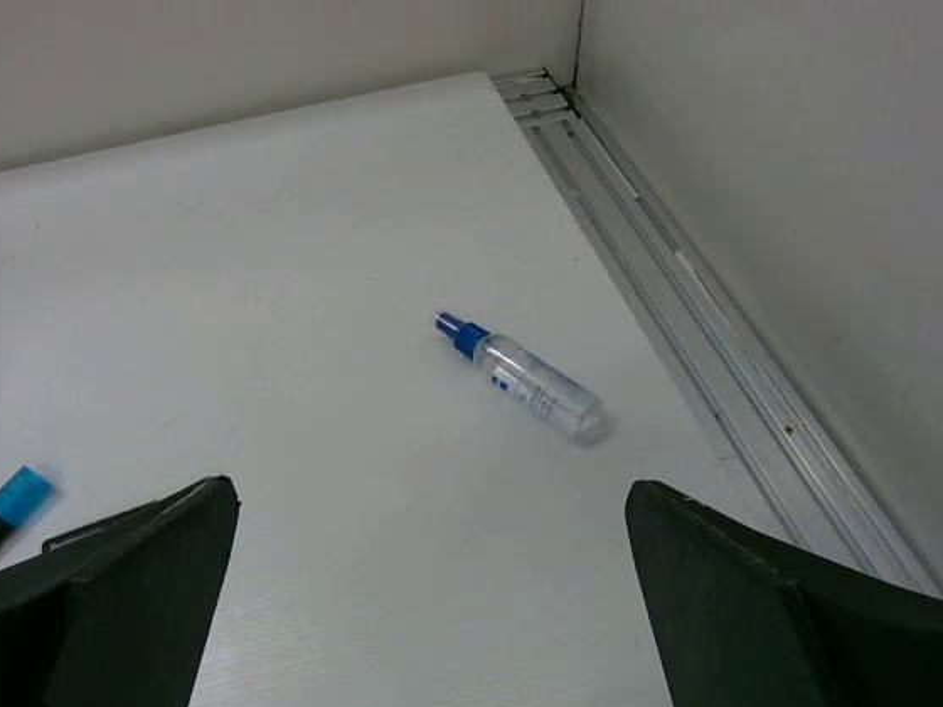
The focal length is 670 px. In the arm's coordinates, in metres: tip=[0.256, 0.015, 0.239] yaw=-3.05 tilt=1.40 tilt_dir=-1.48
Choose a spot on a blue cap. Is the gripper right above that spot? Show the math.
Blue cap: at (26, 489)
Spot straight below the gripper: (442, 677)
Offset right in the image ≈ -0.262 m
Offset up in the image ≈ 0.109 m
Image right, in the arm's axes = (cos(yaw), sin(yaw)) = (cos(-3.05), sin(-3.05)) = (-0.996, -0.091)
Image up, in the arm's axes = (-sin(yaw), cos(yaw)) = (0.091, -0.996)
Move = offset right × image right + offset up × image up = -0.262 × (-0.996, -0.091) + 0.109 × (0.091, -0.996) = (0.271, -0.085) m
Target = tip + move = (0.256, 0.015) + (0.271, -0.085) = (0.527, -0.070) m
Distance to move = √(0.271² + (-0.085)²) = 0.284 m
Lined up (within 0.02 m)? 0.284 ≥ 0.02, so no
